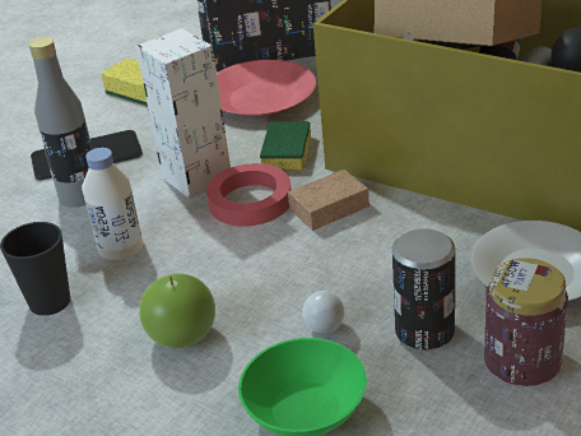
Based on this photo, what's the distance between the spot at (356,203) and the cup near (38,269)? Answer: Close to 0.40 m.
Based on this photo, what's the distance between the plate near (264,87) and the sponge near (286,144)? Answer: Close to 0.22 m.
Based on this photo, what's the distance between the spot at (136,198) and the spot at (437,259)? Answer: Close to 0.51 m.
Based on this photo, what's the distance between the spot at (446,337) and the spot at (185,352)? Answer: Close to 0.29 m.
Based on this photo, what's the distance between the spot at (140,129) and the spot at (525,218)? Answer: Close to 0.60 m.
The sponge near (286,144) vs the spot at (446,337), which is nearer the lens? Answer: That would be the spot at (446,337).
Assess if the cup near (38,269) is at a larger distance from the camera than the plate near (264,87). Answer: no
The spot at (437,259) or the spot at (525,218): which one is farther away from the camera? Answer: The spot at (525,218) sits farther back.
